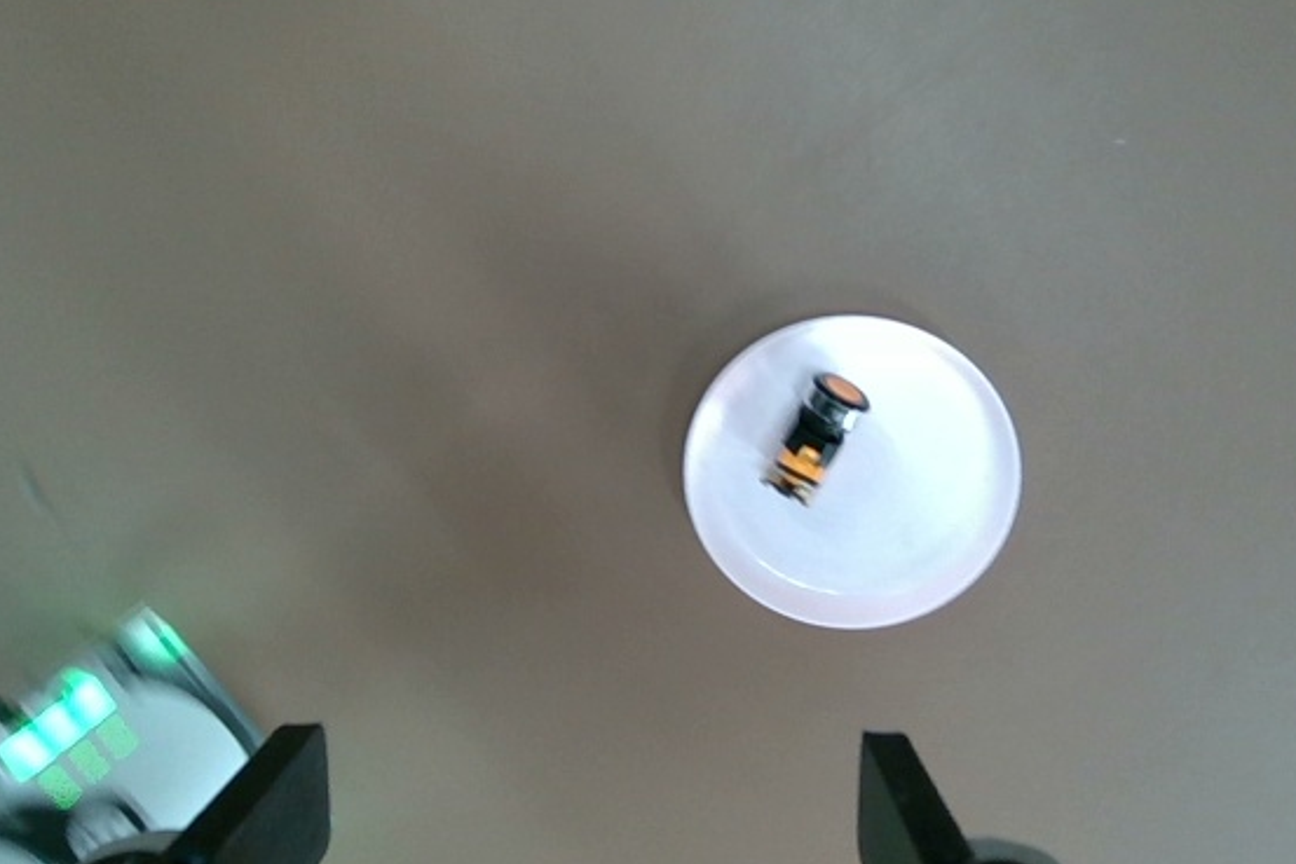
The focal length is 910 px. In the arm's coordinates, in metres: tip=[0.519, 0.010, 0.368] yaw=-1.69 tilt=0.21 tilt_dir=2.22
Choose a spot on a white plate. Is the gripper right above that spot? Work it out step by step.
White plate: at (908, 518)
Spot straight below the gripper: (735, 360)
Error right in the image ≈ 0.101 m
Error up in the image ≈ -0.093 m
Image right, in the arm's axes = (cos(yaw), sin(yaw)) = (cos(-1.69), sin(-1.69)) = (-0.119, -0.993)
Image up, in the arm's axes = (-sin(yaw), cos(yaw)) = (0.993, -0.119)
Move = error right × image right + error up × image up = 0.101 × (-0.119, -0.993) + (-0.093) × (0.993, -0.119) = (-0.104, -0.089) m
New position = tip + move = (0.519, 0.010) + (-0.104, -0.089) = (0.415, -0.079) m
Distance to move = √((-0.104)² + (-0.089)²) = 0.137 m
Lined up (within 0.02 m)? 0.137 ≥ 0.02, so no
